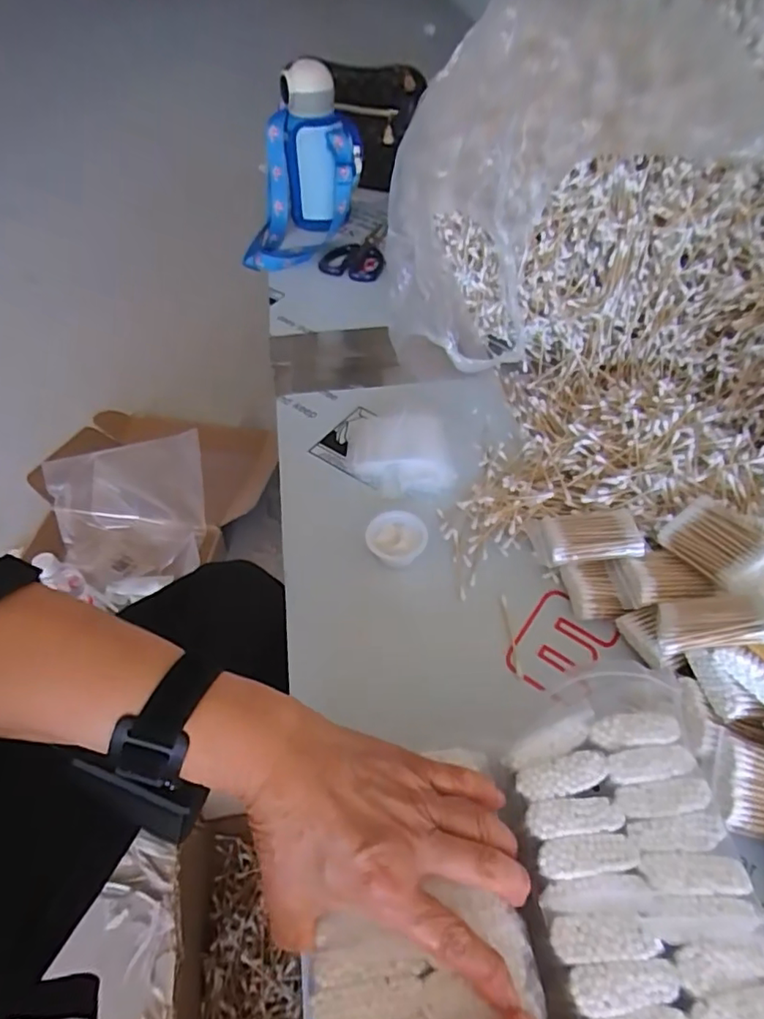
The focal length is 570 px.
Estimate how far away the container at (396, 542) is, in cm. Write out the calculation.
Endpoints: (364, 538), (428, 538)
Physical size ≈ 5.8 cm
Apparent size = 428 − 364 = 64 px
Depth = focal length × physical size / apparent size = 570 × 5.8 / 64 = 51.7 cm
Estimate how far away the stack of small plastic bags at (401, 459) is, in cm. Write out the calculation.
Endpoints: (346, 455), (450, 455)
Physical size ≈ 11.0 cm
Apparent size = 450 − 346 = 104 px
Depth = focal length × physical size / apparent size = 570 × 11.0 / 104 = 60.3 cm
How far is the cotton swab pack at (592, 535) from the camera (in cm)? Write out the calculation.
Endpoints: (531, 545), (640, 530)
Physical size ≈ 9.7 cm
Apparent size = √((640 − 531)² + (545 − 530)²) = 110 px
Depth = focal length × physical size / apparent size = 570 × 9.7 / 110 = 50.3 cm
